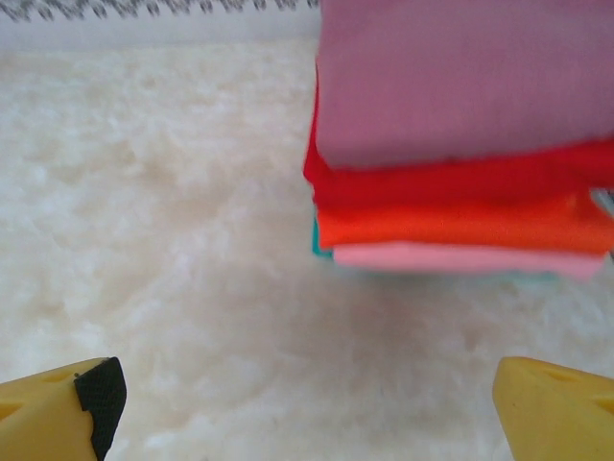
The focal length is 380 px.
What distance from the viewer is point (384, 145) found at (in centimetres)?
17.3

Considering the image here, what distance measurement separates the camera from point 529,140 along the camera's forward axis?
0.175 meters

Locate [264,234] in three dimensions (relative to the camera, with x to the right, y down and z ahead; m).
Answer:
(-0.032, 0.000, 0.279)

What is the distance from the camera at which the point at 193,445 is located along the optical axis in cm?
19.8

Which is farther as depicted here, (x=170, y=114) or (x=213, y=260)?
(x=170, y=114)

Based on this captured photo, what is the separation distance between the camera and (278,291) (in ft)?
0.823

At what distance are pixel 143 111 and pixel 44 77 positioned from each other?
143mm

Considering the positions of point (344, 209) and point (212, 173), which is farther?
point (212, 173)

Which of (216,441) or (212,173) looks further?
(212,173)

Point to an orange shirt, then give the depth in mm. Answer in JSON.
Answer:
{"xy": [460, 227], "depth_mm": 205}

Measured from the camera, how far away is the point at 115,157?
0.332 metres

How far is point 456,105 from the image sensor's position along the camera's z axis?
170mm

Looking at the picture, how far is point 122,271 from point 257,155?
5.71 inches

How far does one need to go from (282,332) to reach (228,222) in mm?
98

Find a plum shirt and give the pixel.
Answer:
[460, 77]

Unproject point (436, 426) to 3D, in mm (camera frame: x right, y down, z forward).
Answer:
(69, 103, 200)

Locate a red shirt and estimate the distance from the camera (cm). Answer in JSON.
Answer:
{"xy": [451, 182], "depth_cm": 19.9}

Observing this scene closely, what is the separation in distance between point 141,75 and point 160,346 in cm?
31.5

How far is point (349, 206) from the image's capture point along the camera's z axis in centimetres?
22.0

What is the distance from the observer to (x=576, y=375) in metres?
0.079
